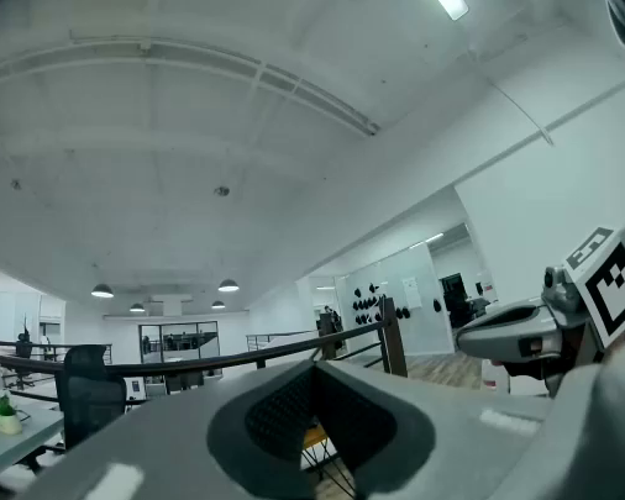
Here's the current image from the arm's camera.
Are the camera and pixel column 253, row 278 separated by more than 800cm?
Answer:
no
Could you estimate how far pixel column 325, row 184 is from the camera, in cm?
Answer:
318.8cm
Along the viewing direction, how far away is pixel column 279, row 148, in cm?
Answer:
266.5cm
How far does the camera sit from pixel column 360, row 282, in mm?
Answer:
4976mm
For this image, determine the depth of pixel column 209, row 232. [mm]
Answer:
3779mm
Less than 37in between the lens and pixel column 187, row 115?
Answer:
no
